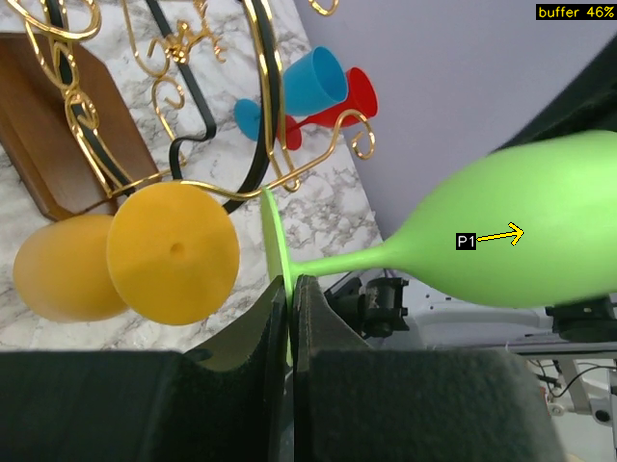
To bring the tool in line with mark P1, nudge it right.
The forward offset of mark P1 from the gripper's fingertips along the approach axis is 14 millimetres.
